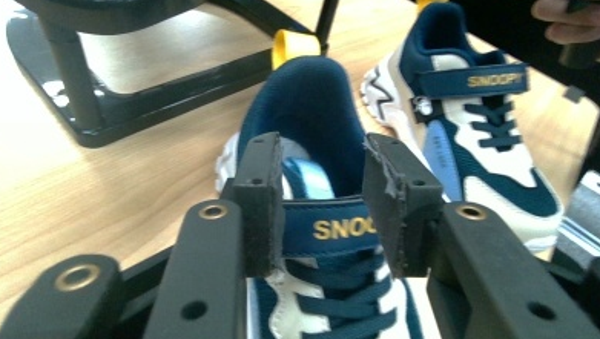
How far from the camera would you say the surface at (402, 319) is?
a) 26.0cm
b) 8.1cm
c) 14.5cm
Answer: c) 14.5cm
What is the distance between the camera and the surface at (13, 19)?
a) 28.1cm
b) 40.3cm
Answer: a) 28.1cm
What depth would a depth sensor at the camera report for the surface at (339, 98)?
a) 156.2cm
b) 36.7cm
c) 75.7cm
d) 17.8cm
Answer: d) 17.8cm
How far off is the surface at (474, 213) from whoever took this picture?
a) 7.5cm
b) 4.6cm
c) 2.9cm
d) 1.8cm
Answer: a) 7.5cm
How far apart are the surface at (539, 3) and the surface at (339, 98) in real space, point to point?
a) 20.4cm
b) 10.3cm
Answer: a) 20.4cm
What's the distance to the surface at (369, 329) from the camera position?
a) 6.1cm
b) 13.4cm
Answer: b) 13.4cm
